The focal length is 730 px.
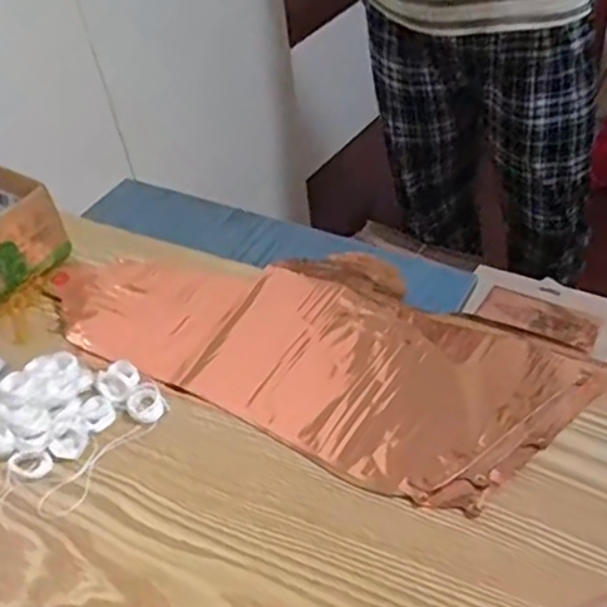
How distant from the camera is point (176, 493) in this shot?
0.485 metres

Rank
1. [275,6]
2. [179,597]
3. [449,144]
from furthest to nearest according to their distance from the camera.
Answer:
[275,6]
[449,144]
[179,597]

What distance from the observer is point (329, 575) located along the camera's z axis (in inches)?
16.80

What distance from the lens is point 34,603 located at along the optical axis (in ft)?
1.426

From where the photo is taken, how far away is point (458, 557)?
42.4 centimetres

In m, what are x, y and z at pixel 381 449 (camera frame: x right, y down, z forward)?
(0.053, 0.099, 0.482)

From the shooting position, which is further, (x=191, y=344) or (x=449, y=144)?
(x=449, y=144)

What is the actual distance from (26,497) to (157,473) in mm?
87

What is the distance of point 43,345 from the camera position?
60.6cm

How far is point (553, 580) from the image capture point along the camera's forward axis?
1.335ft

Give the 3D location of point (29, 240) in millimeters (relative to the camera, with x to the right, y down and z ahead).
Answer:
(-233, -52, 649)

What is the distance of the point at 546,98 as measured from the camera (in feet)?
3.560

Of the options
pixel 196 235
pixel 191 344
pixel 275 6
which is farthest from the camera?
pixel 275 6

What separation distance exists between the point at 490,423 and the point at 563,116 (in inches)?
30.13

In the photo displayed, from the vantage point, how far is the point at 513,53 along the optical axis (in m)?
1.030

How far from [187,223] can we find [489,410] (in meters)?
0.369

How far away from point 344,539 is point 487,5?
79.3cm

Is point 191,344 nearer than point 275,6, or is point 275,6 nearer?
point 191,344

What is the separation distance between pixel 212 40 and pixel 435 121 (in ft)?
1.673

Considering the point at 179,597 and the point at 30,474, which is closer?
the point at 179,597

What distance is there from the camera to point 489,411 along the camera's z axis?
0.497 metres

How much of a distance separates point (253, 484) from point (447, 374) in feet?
0.532

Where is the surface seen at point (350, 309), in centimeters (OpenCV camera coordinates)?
(3.9, 0.6, 60.2)
